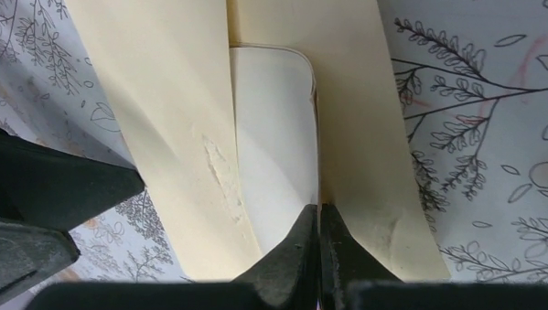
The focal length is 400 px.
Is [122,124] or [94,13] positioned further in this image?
[122,124]

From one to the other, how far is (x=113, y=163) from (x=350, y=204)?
0.153m

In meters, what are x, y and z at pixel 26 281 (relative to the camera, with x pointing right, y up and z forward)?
(-0.086, -0.045, 0.149)

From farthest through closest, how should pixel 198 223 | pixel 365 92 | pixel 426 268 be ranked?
pixel 198 223 > pixel 426 268 > pixel 365 92

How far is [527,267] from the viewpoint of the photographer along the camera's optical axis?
4.65 inches

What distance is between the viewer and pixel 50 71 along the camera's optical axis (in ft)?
0.705

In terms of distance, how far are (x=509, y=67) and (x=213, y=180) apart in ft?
0.428

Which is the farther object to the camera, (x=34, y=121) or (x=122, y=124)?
(x=34, y=121)

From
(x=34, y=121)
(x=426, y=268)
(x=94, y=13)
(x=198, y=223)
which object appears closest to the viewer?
(x=426, y=268)

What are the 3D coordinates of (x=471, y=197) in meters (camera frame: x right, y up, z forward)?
(0.061, -0.013, 0.116)

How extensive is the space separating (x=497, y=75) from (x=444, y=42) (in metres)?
0.016

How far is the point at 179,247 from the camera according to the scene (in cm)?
25.3

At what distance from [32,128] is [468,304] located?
297 millimetres

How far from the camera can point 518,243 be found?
115mm

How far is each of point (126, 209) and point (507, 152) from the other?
232 mm

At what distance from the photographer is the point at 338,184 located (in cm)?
13.9

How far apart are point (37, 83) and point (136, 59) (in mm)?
98

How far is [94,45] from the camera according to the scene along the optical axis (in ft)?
0.588

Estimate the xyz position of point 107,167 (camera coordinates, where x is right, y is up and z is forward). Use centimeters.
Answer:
(-8.8, -0.7, 22.4)

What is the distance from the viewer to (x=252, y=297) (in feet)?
0.113

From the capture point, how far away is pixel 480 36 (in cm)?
9.0

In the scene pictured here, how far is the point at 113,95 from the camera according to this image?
0.194m

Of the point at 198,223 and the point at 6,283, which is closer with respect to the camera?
the point at 6,283
